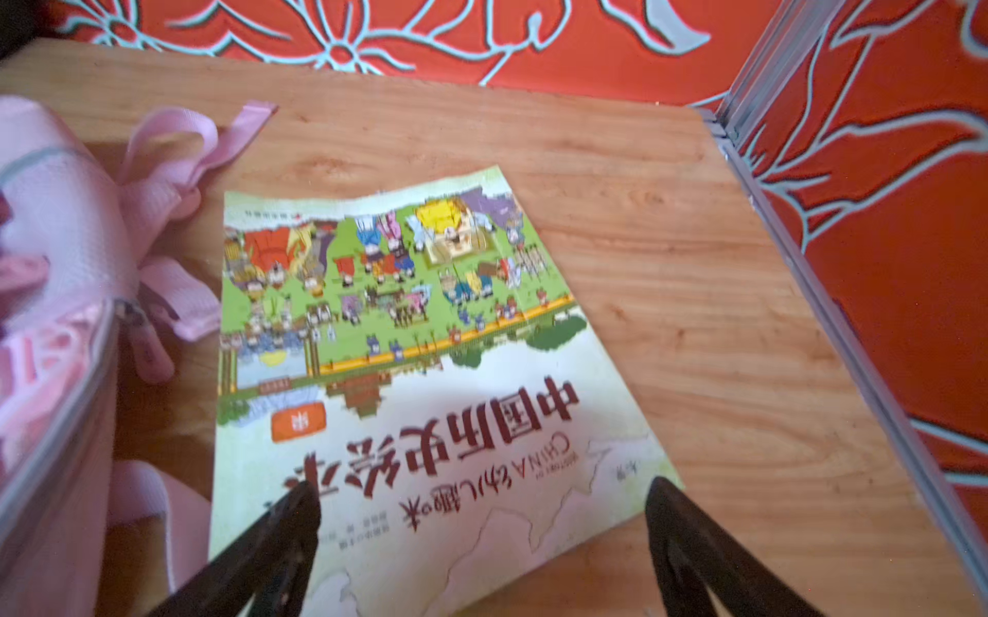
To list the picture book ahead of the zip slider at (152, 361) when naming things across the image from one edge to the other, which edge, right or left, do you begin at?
right
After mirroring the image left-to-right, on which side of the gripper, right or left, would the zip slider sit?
right
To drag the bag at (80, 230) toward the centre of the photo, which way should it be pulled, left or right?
right
